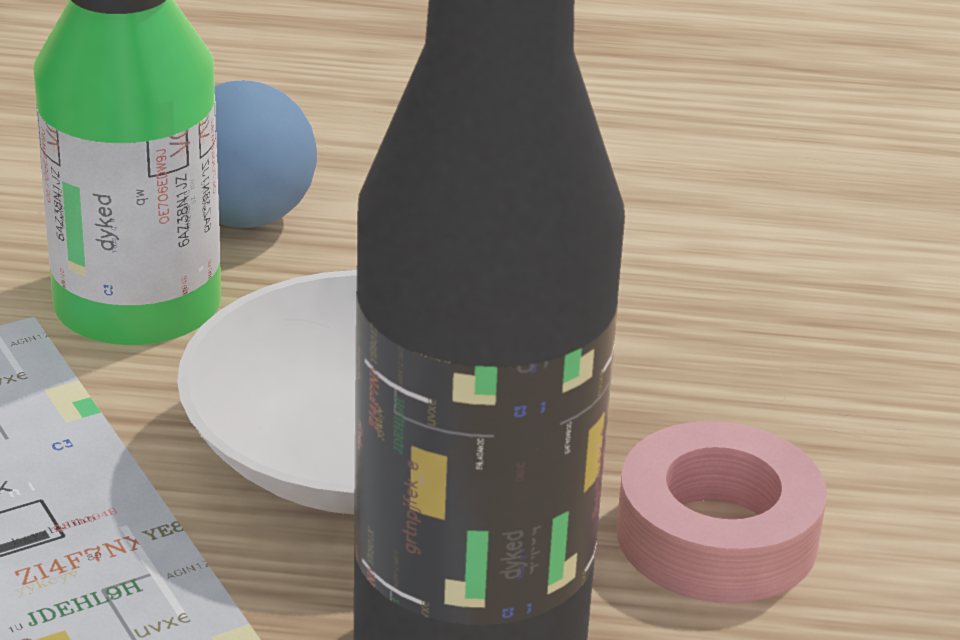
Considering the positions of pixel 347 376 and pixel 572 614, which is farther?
pixel 347 376

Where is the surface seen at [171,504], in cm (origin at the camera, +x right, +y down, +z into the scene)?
(-8.7, 5.2, 61.7)

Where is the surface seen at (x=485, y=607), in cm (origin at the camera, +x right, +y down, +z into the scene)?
(0.1, 6.8, 51.8)

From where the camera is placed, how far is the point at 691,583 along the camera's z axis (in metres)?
0.59

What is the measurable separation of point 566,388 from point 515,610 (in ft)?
0.21

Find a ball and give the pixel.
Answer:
(260, 153)

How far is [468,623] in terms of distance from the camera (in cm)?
52.1

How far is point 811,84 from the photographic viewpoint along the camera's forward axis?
0.84 metres

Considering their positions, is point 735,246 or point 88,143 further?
point 735,246

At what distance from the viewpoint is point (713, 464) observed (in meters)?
0.62

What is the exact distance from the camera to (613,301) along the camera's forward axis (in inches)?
19.44

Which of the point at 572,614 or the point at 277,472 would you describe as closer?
the point at 572,614

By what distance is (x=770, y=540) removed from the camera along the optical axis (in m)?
0.58

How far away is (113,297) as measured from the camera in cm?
67.1

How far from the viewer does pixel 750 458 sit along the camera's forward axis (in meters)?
0.62

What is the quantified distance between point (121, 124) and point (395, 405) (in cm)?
18.2

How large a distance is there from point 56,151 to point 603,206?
0.23 meters

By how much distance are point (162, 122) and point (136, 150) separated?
11 millimetres
